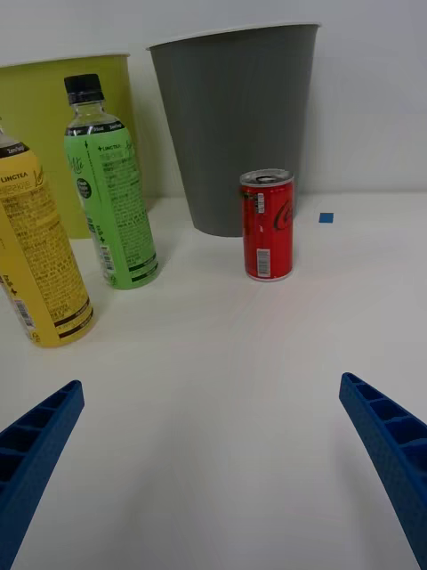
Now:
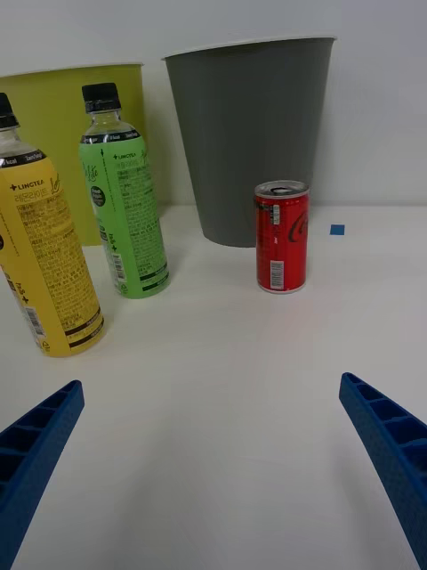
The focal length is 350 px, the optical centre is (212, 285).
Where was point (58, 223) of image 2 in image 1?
[43, 215]
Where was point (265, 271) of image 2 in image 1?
[252, 259]
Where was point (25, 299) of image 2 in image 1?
[13, 291]
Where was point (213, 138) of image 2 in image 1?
[199, 128]
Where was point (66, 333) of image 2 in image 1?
[55, 324]
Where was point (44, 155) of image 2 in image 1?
[26, 147]
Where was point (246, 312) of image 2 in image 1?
[234, 300]
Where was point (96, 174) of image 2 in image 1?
[81, 166]
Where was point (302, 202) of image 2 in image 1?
[286, 190]
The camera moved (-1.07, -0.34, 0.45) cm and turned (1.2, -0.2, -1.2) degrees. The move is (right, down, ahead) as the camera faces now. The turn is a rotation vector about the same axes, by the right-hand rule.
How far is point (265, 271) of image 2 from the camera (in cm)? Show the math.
Same point in image 1: (252, 259)
Lens distortion: small
Corrected for the turn = (252, 259) rotated by (-1.2, 0.2, 1.2) degrees = (254, 267)
Parallax in x = 254 - 265 = -11 px
Pixels from centre = 254 - 212 = 42 px
Depth = (focal length * move right - pixels from centre * move ahead) / parallax = (350 * (-1.07) - 42 * 0.45) / (-11) = (-374.5 - 18.9) / (-11) = -393.4 / (-11) = 35.8 cm
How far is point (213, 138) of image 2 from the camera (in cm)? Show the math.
Same point in image 1: (199, 128)
Lens distortion: small
Corrected for the turn = (199, 128) rotated by (-1.2, 0.2, 1.2) degrees = (204, 137)
Parallax in x = 204 - 213 = -9 px, too small to triangulate
Estimated depth: about 40.1 cm
